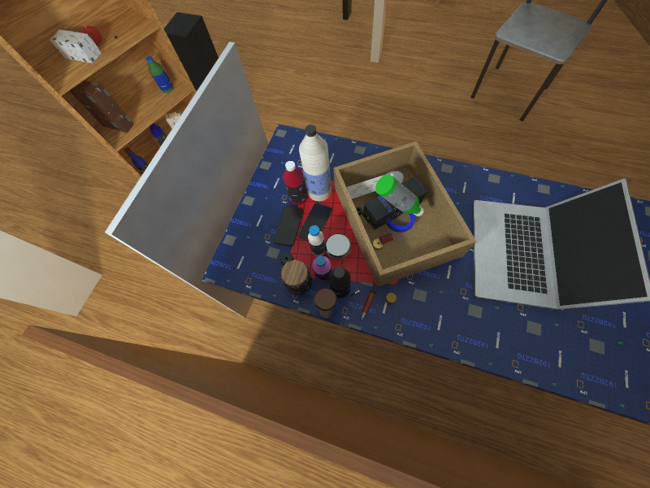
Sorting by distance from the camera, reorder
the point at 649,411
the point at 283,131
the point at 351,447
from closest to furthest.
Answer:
1. the point at 351,447
2. the point at 649,411
3. the point at 283,131

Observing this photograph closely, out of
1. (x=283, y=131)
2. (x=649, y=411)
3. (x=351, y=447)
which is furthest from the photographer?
(x=283, y=131)

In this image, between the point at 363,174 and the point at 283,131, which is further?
the point at 283,131

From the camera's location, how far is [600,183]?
6.480 feet

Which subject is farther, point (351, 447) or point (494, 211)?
point (494, 211)

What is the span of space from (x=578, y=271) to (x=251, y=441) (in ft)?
5.052

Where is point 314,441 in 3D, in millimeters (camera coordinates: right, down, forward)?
(-16, 287, 458)

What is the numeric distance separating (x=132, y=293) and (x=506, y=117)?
2750 millimetres

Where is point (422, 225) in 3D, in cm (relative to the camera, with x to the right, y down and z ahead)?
(33.4, -6.2, 107.0)

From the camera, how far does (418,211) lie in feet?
3.227

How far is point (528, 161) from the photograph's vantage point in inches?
81.71

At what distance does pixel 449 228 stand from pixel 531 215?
0.973ft

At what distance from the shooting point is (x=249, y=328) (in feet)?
5.756

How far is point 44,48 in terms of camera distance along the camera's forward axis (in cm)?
126.3

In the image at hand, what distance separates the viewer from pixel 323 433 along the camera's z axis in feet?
1.683

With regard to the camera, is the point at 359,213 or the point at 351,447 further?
the point at 359,213

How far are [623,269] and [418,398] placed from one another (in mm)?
1070

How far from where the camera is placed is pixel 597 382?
33.61 inches

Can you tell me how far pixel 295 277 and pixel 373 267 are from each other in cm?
23.6

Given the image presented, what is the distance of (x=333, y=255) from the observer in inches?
39.97

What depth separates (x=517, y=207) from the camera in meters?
1.066

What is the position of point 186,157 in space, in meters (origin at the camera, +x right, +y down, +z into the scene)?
(-0.421, -0.263, 0.955)

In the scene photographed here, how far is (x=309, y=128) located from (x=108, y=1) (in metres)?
1.223
